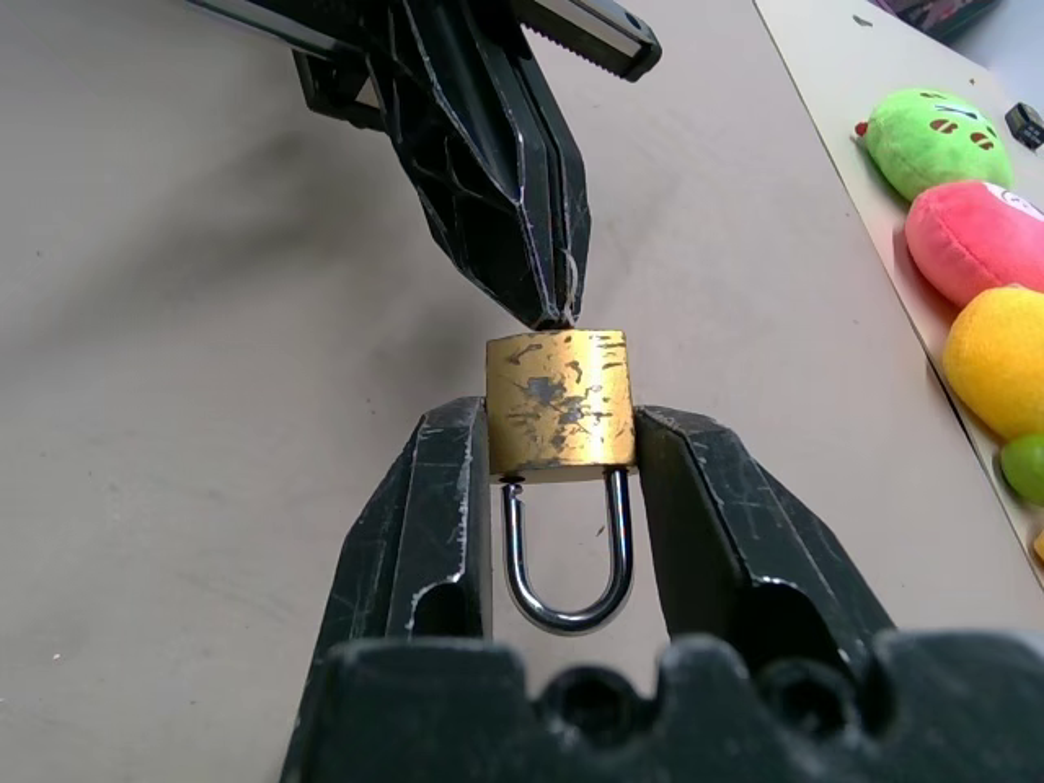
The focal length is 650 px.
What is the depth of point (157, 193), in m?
0.171
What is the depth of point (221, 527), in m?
0.135
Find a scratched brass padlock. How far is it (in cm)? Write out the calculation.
Pixel: (560, 415)
Endpoints: (554, 333), (575, 632)
Span in the image = √((575 - 554)² + (632 - 333)²) = 300 px
Physical span ≈ 4.9 cm
Depth = focal length · physical span / span in the image = 650 · 4.9 / 300 = 10.6 cm
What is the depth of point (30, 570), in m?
0.116
